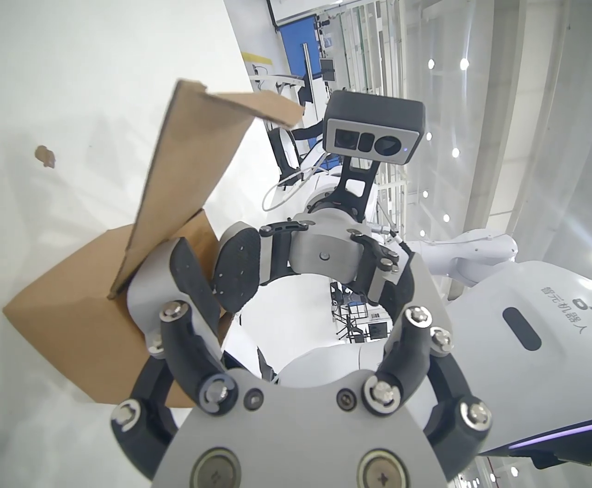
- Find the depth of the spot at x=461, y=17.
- 3.65 metres
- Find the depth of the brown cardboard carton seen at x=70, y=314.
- 0.08 metres
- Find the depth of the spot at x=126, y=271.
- 0.08 metres
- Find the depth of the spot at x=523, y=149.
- 3.98 metres
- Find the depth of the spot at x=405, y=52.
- 4.75 metres
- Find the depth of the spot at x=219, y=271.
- 0.13 metres
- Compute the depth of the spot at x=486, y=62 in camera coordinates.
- 3.70 metres
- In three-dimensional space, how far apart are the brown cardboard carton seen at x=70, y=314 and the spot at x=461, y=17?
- 6.40 metres
